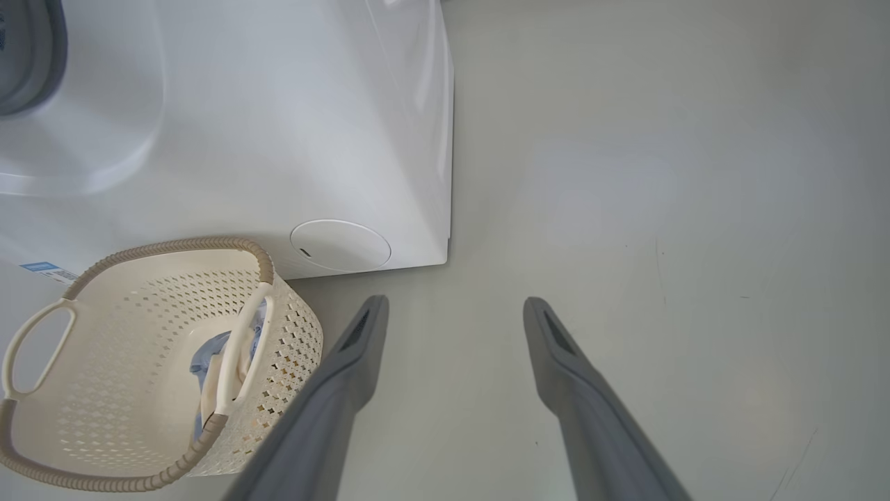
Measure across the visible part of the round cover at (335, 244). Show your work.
Real span ≈ 10.7 cm
Edge pixels: (289, 235), (390, 256)
Apparent span = √((390 − 289)² + (256 − 235)²) = 103 px
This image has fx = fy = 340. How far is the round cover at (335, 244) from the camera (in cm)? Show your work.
Depth = focal length × real span ÷ apparent span = 340 × 10.7 ÷ 103 = 35.3 cm
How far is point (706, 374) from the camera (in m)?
0.29
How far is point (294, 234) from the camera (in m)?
0.34
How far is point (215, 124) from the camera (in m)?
0.23
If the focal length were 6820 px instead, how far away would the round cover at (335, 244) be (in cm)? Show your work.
Depth = focal length × real span ÷ apparent span = 6820 × 10.7 ÷ 103 = 708.5 cm
